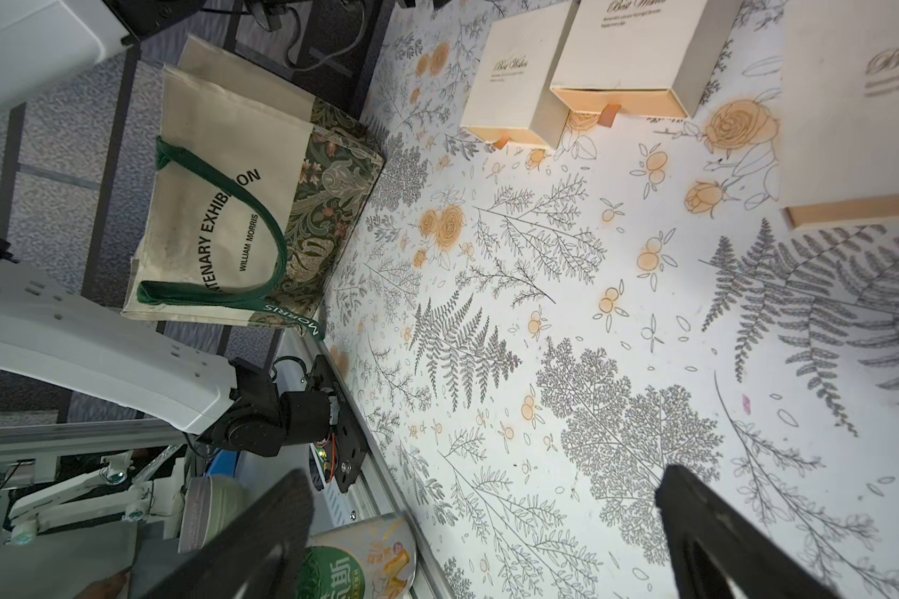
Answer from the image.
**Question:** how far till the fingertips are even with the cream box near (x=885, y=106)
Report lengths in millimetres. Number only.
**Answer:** 87

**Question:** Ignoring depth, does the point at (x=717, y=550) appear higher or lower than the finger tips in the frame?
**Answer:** lower

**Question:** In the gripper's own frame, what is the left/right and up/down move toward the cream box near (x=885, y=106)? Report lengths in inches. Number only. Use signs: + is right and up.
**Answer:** (5.9, 3.3)

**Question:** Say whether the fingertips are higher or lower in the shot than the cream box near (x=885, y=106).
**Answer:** lower

